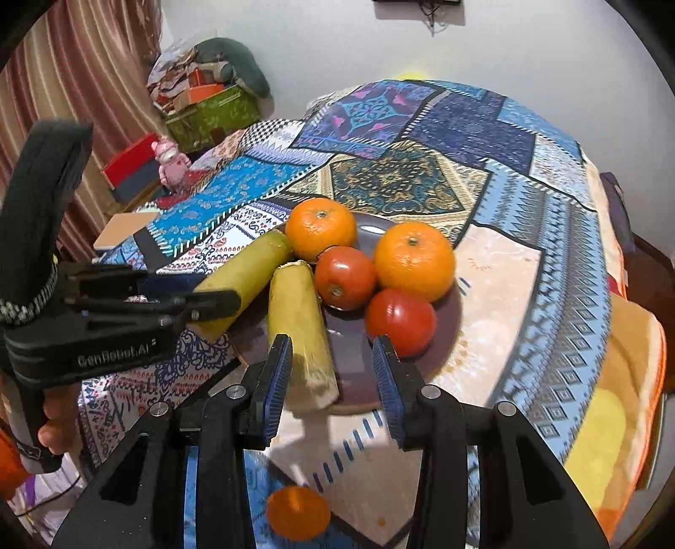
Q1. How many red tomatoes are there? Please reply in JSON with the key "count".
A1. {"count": 2}

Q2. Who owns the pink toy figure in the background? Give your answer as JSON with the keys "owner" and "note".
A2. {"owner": null, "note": "The photo can't show who owns the pink toy."}

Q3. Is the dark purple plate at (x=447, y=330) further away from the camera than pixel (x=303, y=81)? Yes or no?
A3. no

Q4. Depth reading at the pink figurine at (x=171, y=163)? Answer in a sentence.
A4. The estimated depth of the pink figurine at (x=171, y=163) from the camera is 76.7cm.

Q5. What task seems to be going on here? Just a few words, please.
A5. Handling produce on a plate with grippers

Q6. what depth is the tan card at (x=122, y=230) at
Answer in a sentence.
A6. The scene depth at the tan card at (x=122, y=230) is 53.8cm.

